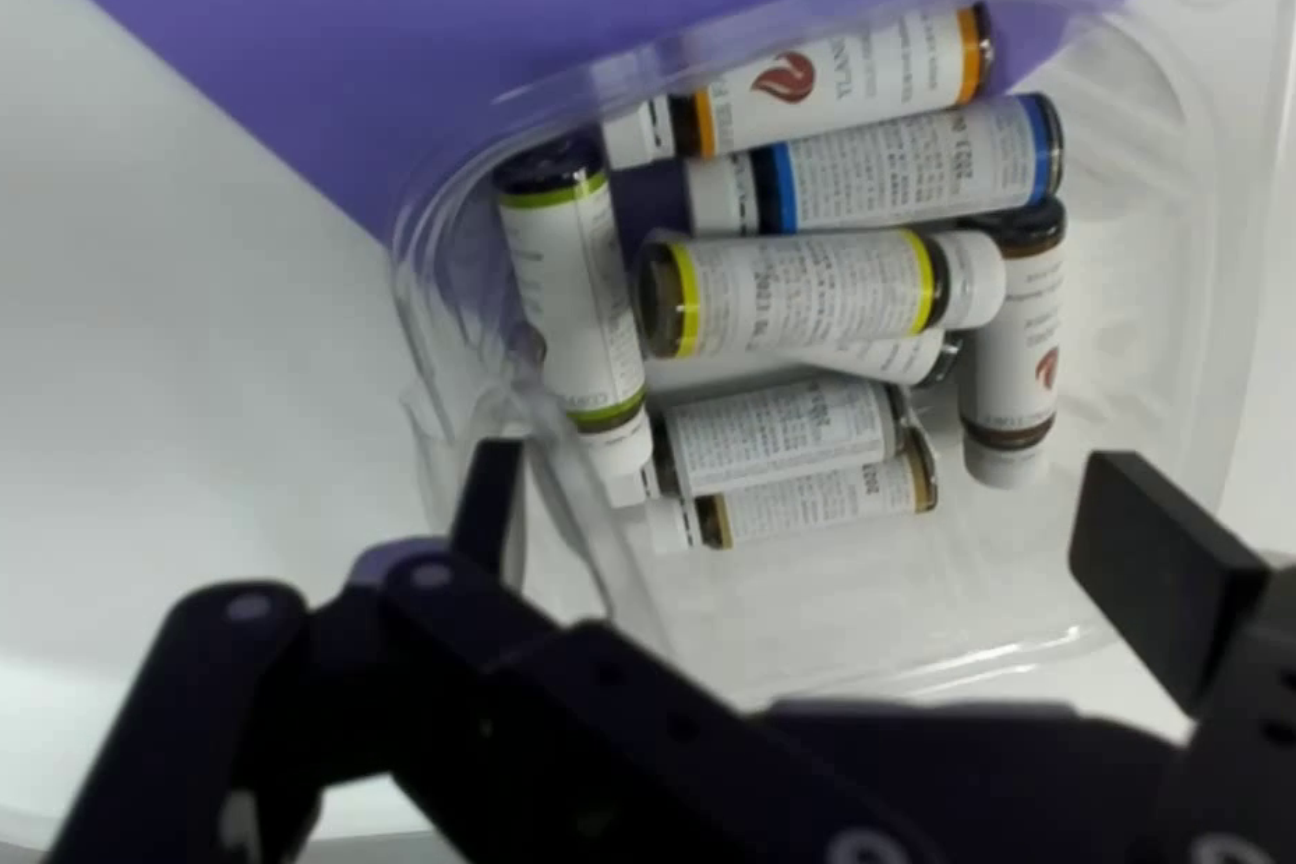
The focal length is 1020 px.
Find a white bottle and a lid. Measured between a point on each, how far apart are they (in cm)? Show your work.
White bottle: at (850, 80), depth ~ 21.4 cm
Lid: at (974, 254), depth ~ 22.2 cm
Offset in the image plane ~ 4.6 cm
Depth offset = 22.2 - 21.4 = 0.8 cm
Distance = sqrt(offset in the image plane**2 + depth offset**2) = sqrt(4.6**2 + 0.8**2) = 4.7 cm
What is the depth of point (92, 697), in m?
0.34
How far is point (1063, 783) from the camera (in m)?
0.09
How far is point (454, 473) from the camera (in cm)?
29.2
